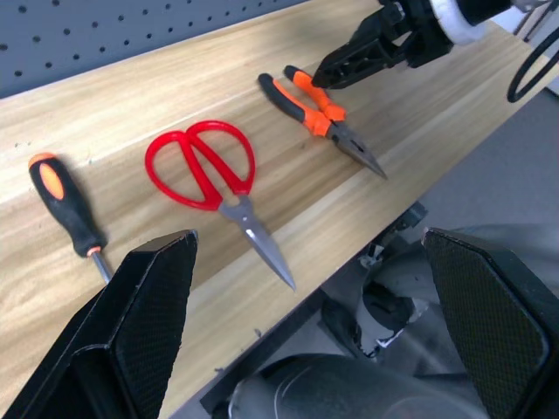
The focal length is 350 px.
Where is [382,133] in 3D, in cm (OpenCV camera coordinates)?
(11.0, -8.3, 36.3)

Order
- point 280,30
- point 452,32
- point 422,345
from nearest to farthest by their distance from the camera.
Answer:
point 452,32 → point 280,30 → point 422,345

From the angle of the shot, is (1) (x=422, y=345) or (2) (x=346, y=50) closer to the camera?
(2) (x=346, y=50)

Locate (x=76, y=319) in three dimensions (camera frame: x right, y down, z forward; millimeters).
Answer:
(-38, 20, 65)

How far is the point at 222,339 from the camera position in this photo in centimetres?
23.5

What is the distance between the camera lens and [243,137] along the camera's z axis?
0.315 m

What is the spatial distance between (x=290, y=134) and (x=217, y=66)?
0.115 m

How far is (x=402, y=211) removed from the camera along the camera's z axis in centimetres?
31.9

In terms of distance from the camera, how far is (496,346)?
0.069 meters

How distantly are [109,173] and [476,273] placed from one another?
0.279m

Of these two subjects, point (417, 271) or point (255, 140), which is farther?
point (417, 271)

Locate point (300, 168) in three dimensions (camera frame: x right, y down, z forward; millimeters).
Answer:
(20, -41, 322)

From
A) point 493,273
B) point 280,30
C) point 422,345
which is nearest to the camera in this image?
point 493,273

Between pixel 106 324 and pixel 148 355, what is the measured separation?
0.041ft

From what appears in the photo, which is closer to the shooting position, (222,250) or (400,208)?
(222,250)

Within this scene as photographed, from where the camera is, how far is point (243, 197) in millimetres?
285

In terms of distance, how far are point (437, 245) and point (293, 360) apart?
271mm

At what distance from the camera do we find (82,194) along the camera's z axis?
10.59 inches

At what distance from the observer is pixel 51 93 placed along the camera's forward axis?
31.1 cm

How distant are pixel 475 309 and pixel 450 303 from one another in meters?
0.012

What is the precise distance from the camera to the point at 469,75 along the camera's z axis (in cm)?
44.9

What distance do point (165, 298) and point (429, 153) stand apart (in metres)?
0.350

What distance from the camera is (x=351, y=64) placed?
1.021 feet
